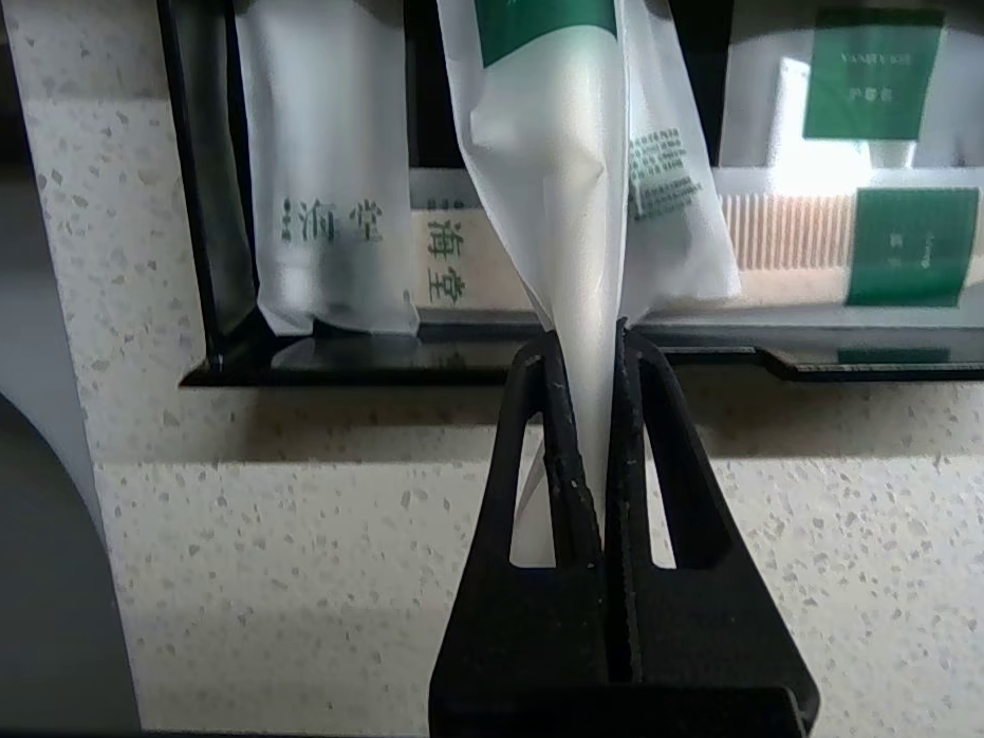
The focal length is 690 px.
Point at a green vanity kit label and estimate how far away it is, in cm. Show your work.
Pixel: (873, 56)
Edge pixels: (811, 67), (929, 80)
Size in pixels = sqrt((929 - 811)**2 + (80 - 67)**2) = 119 px
Physical size ~ 2.8 cm
Depth = focal length * physical size / size in pixels = 690 * 2.8 / 119 = 16.2 cm
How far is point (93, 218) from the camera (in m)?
0.188
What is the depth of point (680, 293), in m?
0.157
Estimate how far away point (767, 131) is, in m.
0.162
